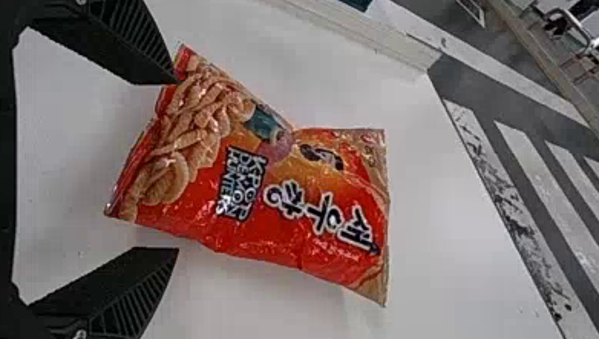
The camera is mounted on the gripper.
**Question:** Depth estimate for point (x=592, y=243), please. Give it in metres. Digits only.
**Answer:** 2.65

**Question:** Checking: how far is point (x=521, y=91) from my camera right now? Give it in metres. Digits only.
**Answer:** 4.16

**Question:** Depth comparison between point (x=288, y=319) and point (x=478, y=140): which is farther?
**Answer:** point (x=478, y=140)

